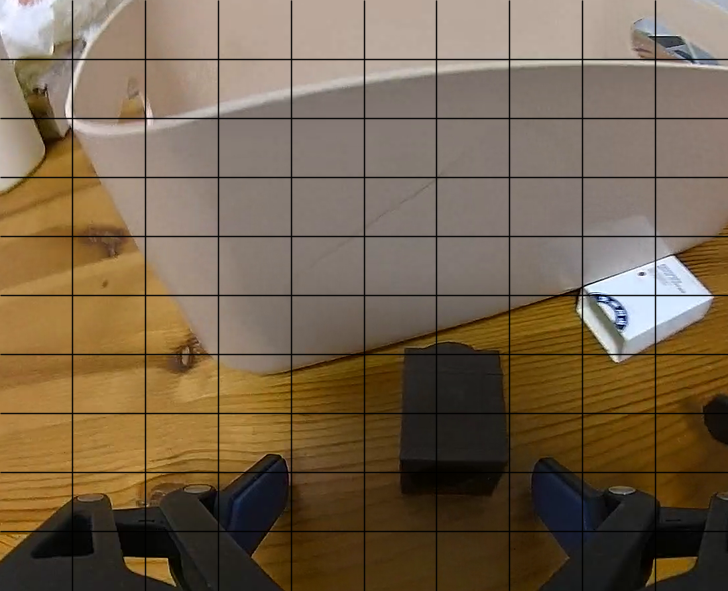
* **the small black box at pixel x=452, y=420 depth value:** 5.2 inches
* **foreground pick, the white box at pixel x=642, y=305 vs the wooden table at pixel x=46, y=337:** The white box
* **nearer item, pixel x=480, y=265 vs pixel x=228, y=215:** Pixel x=228, y=215
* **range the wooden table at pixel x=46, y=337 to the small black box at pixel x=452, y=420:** 7.8 inches
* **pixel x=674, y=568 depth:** 4.8 inches
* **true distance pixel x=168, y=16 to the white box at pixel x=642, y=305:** 10.5 inches
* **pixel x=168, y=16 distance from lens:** 8.5 inches
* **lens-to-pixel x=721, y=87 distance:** 4.6 inches
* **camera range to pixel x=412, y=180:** 4.6 inches
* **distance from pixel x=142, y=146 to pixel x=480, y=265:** 4.2 inches
